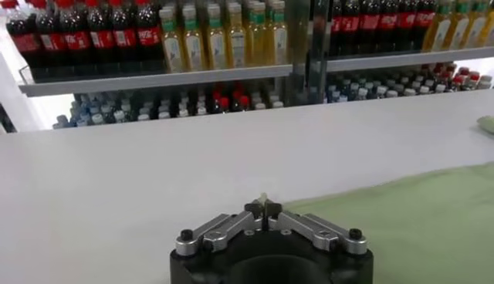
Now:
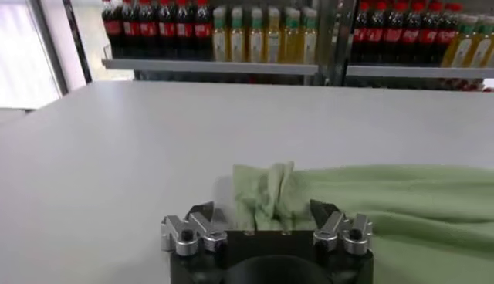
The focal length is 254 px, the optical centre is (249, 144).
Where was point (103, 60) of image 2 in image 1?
[22, 86]
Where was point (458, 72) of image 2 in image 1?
[438, 56]
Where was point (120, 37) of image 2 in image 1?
[40, 54]
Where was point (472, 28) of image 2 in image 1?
[449, 8]
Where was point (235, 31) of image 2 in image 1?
[189, 33]
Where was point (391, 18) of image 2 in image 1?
[367, 3]
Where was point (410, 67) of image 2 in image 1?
[391, 56]
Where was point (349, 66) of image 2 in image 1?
[328, 61]
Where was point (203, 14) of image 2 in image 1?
[146, 16]
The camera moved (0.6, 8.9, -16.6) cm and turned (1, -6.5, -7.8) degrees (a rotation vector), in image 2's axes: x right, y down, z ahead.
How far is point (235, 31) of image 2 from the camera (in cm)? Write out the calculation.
Same point in image 1: (189, 33)
Lens distortion: small
Corrected for the turn = (189, 33) rotated by (-1, 6.5, 7.8) degrees = (234, 35)
Shift in y = 35 - 31 = 4 px, too small to triangulate
Depth ≈ 100.9 cm
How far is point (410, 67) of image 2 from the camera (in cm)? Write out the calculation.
Same point in image 1: (391, 56)
Lens distortion: small
Corrected for the turn = (391, 56) rotated by (-1, 6.5, 7.8) degrees = (442, 78)
Shift in x = 442 - 410 = 32 px
Pixels from centre = 442 - 249 = 193 px
Depth = (focal length × move right - pixels from centre × move ahead) / shift = (254 × 0.6 - 193 × (-16.6)) / 32 = (152.4 - (-3203.8)) / 32 = 3356.2 / 32 = 104.9 cm
